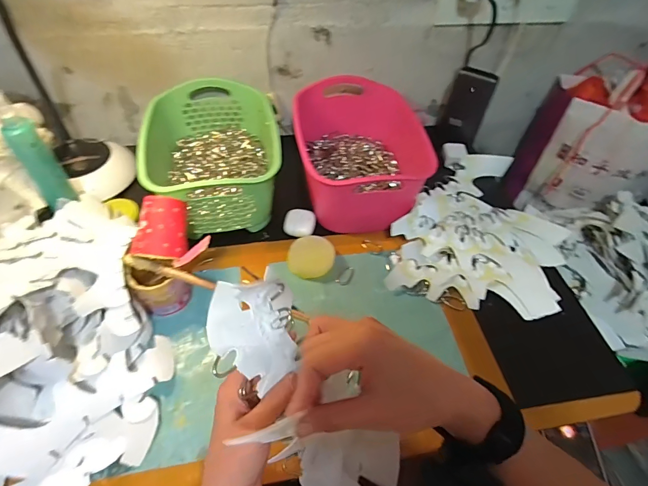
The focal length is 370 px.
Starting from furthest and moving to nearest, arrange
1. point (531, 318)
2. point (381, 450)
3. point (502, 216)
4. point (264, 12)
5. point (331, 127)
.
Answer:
1. point (331, 127)
2. point (502, 216)
3. point (264, 12)
4. point (531, 318)
5. point (381, 450)

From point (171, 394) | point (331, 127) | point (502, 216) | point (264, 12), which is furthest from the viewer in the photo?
point (331, 127)

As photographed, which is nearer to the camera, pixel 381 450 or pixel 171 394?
pixel 381 450

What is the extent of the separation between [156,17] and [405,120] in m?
0.402

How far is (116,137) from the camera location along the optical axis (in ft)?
2.236

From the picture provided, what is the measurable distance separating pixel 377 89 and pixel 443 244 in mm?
302

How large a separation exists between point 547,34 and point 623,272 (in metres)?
0.457

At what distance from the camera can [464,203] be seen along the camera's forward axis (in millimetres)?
646

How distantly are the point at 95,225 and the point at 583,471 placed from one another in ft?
1.850

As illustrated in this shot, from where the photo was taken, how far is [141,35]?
21.88 inches

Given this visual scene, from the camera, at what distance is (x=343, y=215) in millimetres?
569

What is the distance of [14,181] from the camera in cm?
49.3

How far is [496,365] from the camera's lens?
46.8 cm

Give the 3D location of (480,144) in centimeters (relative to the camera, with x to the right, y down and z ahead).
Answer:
(38.9, -24.6, 92.3)

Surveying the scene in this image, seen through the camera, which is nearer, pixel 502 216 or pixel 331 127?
pixel 502 216

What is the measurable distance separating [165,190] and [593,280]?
691mm

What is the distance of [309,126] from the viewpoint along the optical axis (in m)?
0.680

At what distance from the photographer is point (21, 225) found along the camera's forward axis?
458mm

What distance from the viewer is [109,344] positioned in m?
0.431

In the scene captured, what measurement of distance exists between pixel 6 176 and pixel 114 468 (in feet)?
1.283

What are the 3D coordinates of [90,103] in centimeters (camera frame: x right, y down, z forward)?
(-39.5, -23.6, 62.7)

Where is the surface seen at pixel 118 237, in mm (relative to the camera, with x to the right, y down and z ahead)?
(-261, -7, 470)

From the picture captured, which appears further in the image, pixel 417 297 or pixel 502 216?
pixel 502 216
